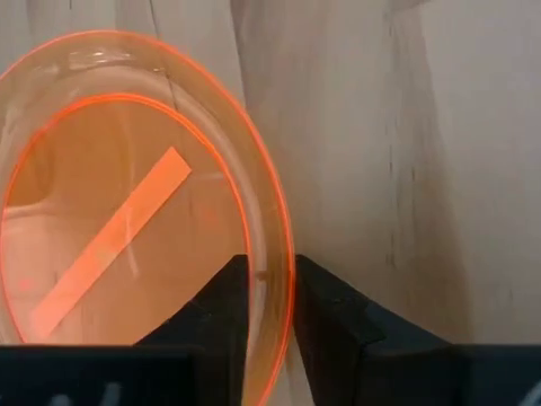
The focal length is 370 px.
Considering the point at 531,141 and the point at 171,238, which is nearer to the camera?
the point at 531,141

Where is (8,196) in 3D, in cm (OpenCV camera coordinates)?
(-9.6, -0.2, 12.5)

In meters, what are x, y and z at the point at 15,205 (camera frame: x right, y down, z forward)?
(-0.093, 0.001, 0.124)

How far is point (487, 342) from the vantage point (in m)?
0.08

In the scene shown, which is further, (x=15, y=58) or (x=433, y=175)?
(x=15, y=58)

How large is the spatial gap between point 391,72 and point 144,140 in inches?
2.75

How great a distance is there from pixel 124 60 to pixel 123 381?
3.96 inches

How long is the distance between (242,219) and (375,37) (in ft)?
0.18

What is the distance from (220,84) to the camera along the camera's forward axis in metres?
0.10

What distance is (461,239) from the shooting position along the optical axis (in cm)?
8.3

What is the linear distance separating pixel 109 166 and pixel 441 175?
0.305 feet

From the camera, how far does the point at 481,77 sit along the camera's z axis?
81 mm

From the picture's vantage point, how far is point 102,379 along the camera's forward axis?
0.110 feet

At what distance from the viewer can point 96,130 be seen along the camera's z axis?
0.11 metres

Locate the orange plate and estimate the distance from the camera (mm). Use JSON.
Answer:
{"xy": [106, 214], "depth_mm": 112}

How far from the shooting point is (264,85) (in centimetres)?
9.3

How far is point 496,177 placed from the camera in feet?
0.27
